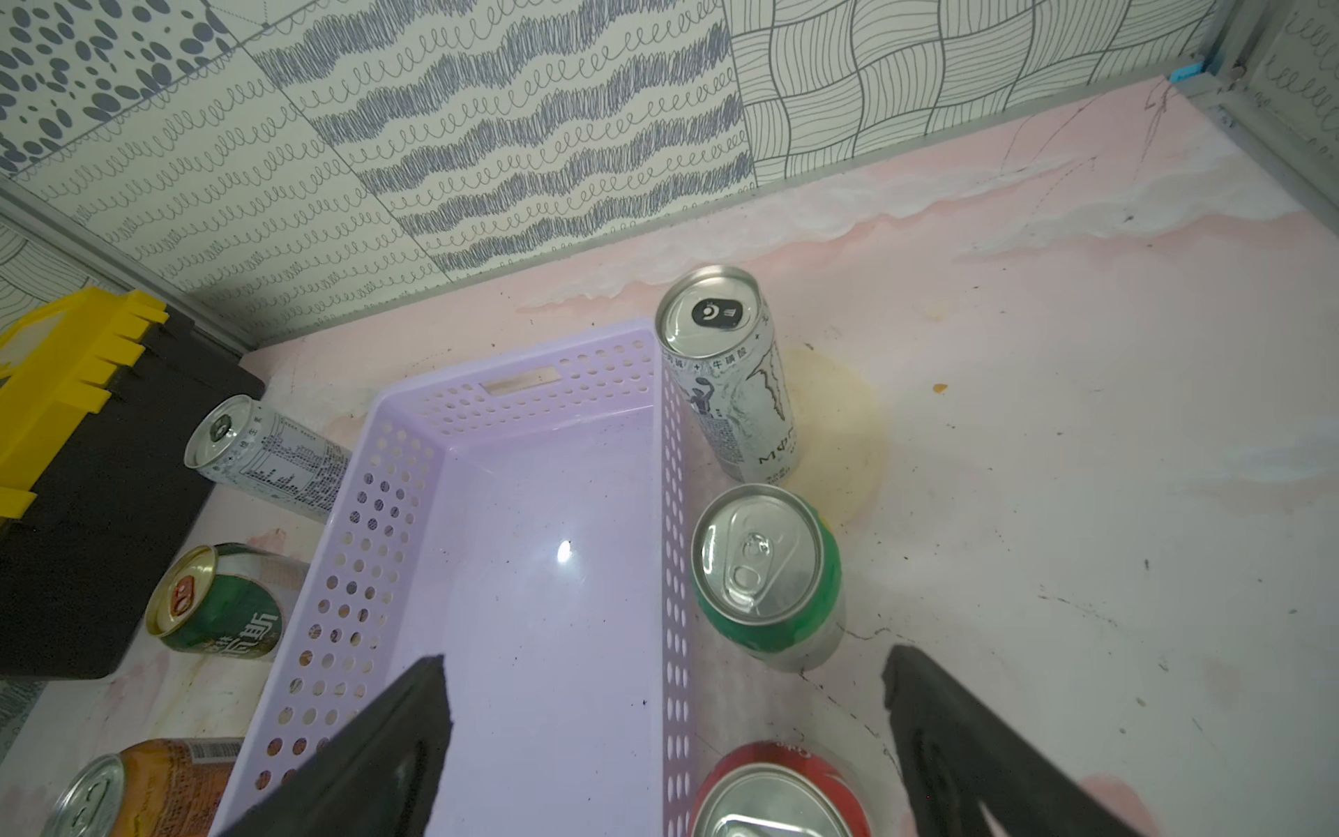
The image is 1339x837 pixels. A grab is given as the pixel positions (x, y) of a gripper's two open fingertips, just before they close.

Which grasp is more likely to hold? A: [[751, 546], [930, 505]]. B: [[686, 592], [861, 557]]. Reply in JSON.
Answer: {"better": "B", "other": "finger_hits_object"}

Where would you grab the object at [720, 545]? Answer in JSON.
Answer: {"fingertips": [[690, 625], [851, 529]]}

